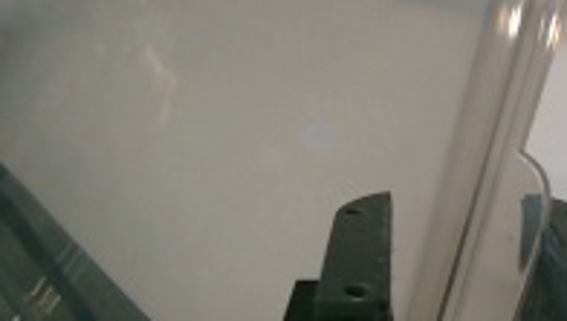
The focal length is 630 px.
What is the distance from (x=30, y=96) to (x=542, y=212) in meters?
0.260

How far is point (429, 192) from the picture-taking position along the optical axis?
15.8cm

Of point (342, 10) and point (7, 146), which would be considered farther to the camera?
point (7, 146)

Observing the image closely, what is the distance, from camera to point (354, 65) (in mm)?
194

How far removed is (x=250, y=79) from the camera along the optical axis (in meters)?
0.221

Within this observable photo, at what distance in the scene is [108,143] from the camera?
0.255 meters

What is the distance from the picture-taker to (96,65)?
0.939 feet

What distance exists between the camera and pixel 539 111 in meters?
0.144

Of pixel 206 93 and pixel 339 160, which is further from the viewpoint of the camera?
pixel 206 93

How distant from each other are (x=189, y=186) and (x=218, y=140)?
18 mm

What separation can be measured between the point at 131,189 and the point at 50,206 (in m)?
0.042

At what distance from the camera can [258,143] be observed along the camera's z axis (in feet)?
0.672

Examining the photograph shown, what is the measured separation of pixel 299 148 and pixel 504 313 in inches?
4.17

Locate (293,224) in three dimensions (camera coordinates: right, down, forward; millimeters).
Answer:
(3, 18, 182)

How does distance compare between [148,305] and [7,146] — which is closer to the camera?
[148,305]

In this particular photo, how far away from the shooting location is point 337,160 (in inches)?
7.20

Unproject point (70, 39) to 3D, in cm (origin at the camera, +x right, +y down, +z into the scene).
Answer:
(-9.3, -5.4, 31.0)

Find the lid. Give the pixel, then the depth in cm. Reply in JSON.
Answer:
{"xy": [227, 76], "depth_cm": 23.0}
